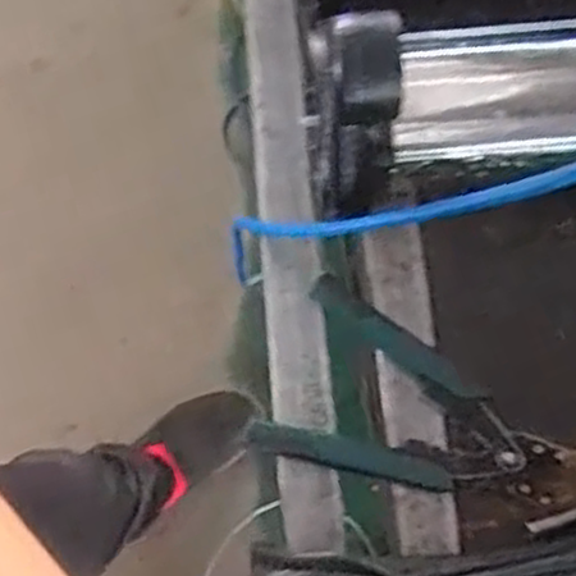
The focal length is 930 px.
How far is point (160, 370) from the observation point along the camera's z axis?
1341 mm

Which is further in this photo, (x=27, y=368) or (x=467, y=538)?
(x=27, y=368)

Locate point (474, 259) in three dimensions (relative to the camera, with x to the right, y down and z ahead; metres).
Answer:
(0.118, -0.019, 0.593)

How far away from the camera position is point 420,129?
537 millimetres

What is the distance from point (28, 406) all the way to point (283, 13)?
0.854 metres

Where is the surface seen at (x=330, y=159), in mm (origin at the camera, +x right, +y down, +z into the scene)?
(24, -72, 520)

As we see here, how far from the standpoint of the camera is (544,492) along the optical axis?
560 mm

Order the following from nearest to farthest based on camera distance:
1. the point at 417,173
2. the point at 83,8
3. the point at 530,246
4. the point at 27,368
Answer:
the point at 417,173 → the point at 530,246 → the point at 27,368 → the point at 83,8

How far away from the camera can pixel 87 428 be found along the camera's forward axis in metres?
1.321

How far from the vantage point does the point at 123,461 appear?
1.193 m

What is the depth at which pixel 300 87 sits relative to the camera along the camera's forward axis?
607 mm

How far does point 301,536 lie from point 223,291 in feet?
2.693

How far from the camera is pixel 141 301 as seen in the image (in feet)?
4.473

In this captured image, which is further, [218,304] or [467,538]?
[218,304]

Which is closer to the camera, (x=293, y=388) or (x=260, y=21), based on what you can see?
(x=293, y=388)

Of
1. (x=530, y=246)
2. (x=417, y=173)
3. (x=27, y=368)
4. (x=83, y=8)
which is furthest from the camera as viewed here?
(x=83, y=8)

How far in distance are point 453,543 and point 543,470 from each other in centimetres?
6.9

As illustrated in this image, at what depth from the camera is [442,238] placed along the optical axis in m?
0.592

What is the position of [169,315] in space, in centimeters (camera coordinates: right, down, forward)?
(-17.3, 4.0, 135.7)

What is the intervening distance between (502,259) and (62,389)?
0.877 meters

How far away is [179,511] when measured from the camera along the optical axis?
1.308 m

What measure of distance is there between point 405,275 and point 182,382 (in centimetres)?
79.5

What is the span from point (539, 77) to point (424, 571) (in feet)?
0.948
